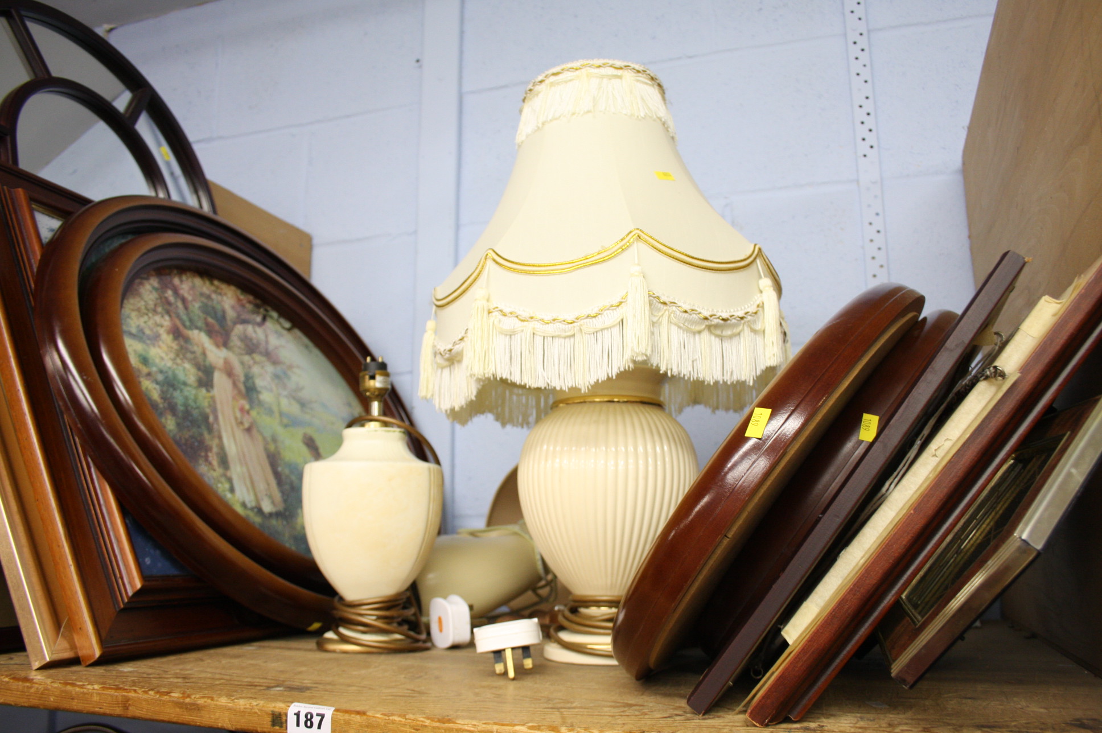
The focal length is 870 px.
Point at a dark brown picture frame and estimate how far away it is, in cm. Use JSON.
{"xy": [115, 408], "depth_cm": 69.4}
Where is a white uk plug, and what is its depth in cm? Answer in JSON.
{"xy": [509, 643], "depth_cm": 61.8}
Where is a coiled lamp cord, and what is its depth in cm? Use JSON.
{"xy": [381, 623], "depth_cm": 73.4}
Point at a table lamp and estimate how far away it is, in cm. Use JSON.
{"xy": [601, 329], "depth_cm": 65.6}
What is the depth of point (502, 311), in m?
0.686
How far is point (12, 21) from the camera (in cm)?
90.0
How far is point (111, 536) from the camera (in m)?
0.661
